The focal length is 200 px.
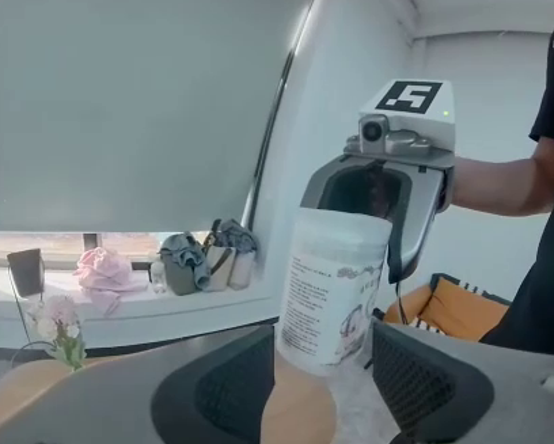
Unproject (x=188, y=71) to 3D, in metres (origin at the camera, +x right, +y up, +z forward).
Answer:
(-0.515, 0.791, 0.963)

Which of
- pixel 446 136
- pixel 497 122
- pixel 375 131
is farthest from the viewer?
pixel 497 122

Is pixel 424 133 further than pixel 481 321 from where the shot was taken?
No

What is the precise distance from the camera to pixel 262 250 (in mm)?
1291

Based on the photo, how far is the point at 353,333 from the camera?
9.8 cm

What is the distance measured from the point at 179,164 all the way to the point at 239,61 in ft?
2.27

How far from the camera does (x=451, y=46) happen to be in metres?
1.08

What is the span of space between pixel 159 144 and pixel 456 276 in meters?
2.07

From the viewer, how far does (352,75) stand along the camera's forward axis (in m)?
1.17

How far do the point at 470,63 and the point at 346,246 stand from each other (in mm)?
2255

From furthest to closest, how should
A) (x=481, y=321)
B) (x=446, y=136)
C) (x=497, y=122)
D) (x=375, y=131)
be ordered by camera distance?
(x=497, y=122)
(x=481, y=321)
(x=375, y=131)
(x=446, y=136)

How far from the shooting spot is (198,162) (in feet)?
3.82

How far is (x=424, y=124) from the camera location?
0.425 ft

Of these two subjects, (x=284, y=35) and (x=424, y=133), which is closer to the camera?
(x=424, y=133)

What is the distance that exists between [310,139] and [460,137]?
1.23 metres

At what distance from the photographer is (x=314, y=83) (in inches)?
41.94

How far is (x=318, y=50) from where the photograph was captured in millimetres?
1003

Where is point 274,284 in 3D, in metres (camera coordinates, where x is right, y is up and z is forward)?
(-0.022, -0.411, 1.342)

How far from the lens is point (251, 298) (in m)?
1.28

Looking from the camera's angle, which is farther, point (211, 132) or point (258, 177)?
point (258, 177)

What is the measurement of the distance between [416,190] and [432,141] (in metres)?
0.06

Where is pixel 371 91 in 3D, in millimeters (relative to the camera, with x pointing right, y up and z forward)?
(669, 1009, 1286)

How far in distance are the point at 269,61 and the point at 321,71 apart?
13.57 inches
